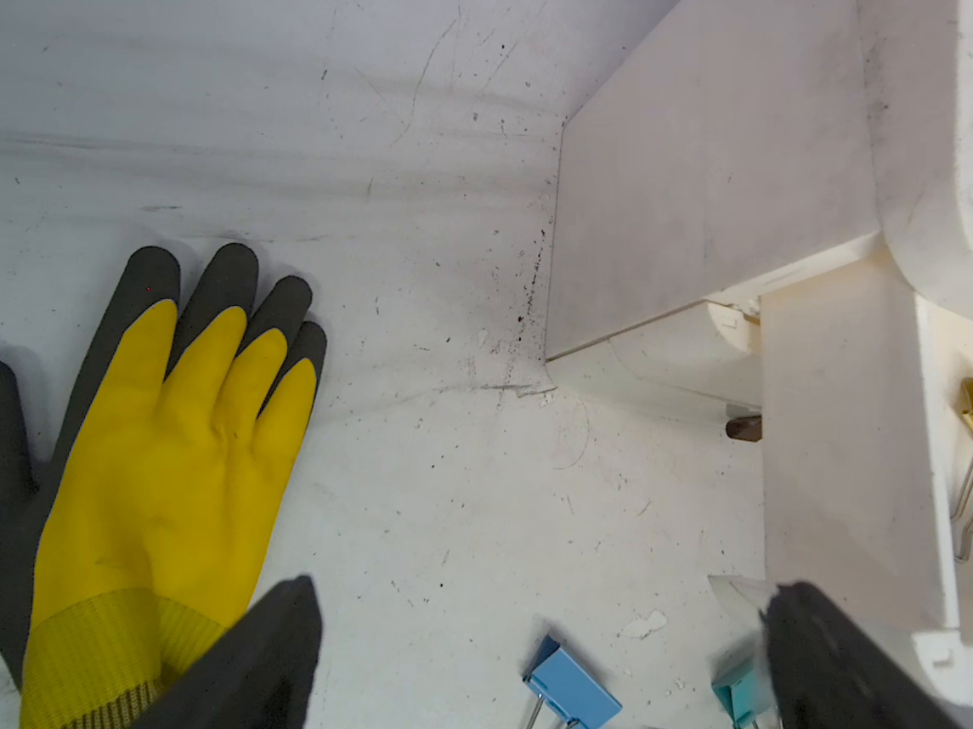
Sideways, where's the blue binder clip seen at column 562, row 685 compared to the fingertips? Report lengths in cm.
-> right: 0.5 cm
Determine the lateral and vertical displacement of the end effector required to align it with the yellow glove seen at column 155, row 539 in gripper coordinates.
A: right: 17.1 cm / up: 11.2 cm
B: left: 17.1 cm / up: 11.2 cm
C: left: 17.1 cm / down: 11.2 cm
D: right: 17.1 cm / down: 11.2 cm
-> C
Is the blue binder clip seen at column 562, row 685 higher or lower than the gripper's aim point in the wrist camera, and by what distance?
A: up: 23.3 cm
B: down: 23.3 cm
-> B
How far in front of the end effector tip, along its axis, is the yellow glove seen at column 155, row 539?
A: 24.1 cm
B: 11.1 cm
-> B
